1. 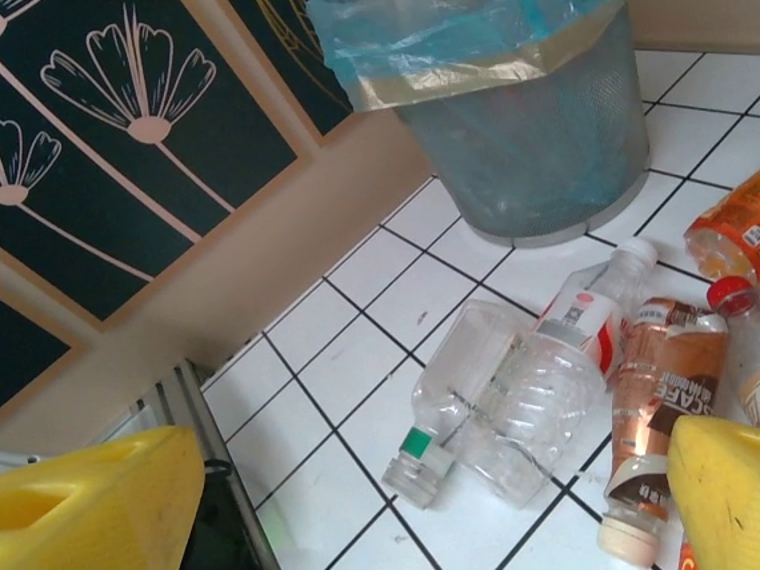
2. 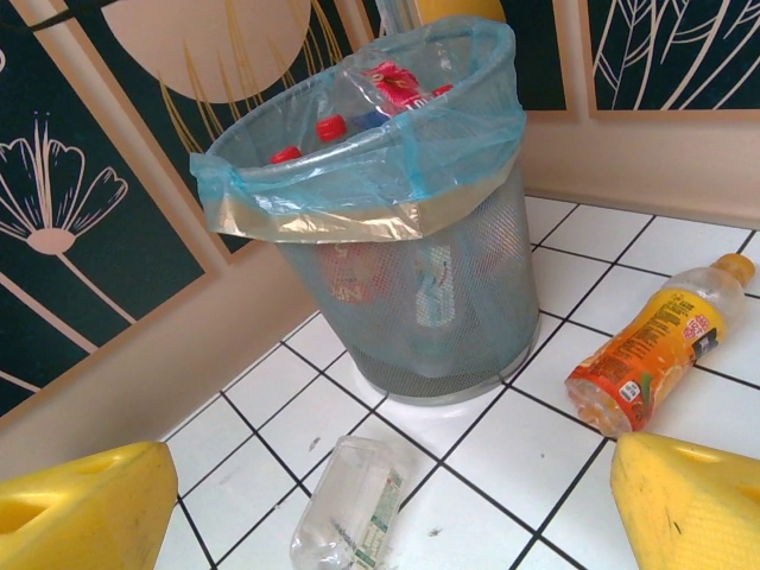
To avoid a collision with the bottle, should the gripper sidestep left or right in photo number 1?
left
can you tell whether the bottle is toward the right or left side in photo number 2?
right
